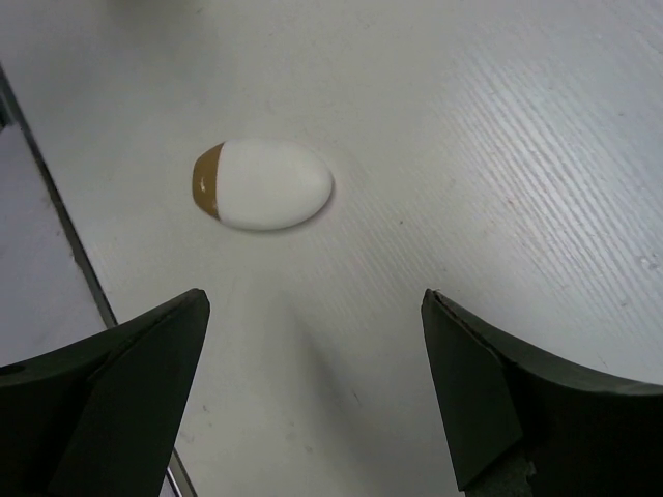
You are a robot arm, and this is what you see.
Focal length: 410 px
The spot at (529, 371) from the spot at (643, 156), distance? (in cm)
18.5 cm
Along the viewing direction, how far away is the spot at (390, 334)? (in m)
0.250 m
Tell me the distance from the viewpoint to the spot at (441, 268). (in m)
0.238 m
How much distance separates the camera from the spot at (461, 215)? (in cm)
23.4 cm
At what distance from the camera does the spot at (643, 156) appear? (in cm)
20.1 cm
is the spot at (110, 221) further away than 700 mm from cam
nope
